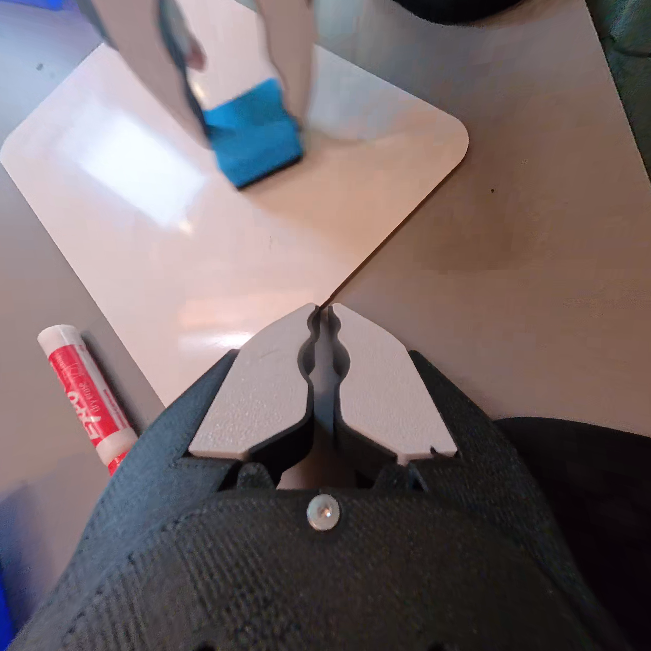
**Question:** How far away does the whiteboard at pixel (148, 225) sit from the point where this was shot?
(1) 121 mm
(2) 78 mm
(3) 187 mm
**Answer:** (3) 187 mm

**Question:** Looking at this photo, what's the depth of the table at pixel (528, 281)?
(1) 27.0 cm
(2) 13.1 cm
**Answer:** (2) 13.1 cm

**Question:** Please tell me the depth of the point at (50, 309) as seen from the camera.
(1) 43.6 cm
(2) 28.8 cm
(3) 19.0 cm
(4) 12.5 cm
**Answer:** (3) 19.0 cm

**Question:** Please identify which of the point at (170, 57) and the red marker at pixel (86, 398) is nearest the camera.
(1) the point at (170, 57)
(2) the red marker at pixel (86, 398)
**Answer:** (1) the point at (170, 57)

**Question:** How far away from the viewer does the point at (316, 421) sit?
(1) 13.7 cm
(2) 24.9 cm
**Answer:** (1) 13.7 cm

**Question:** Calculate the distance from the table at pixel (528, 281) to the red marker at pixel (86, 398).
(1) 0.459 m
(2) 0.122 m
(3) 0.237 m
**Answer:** (3) 0.237 m

